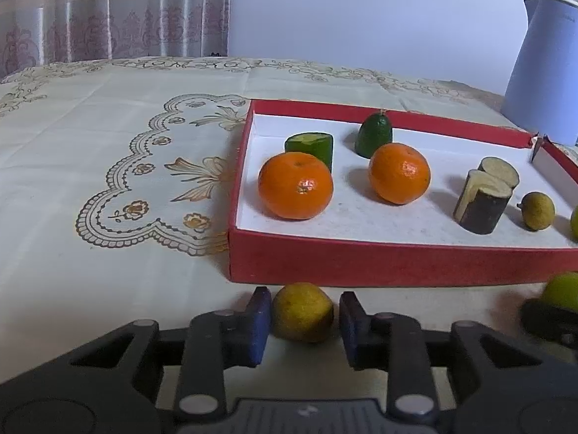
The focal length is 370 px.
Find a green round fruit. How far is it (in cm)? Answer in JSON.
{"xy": [571, 292], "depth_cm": 14.6}
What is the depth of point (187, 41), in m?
1.11
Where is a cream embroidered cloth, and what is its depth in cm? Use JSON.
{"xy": [74, 200], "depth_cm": 21.4}
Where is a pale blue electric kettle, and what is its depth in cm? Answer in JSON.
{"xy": [552, 89], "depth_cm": 44.6}
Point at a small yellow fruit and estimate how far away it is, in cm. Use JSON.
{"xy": [302, 314], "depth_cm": 14.1}
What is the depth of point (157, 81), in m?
0.44
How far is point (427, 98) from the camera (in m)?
0.52
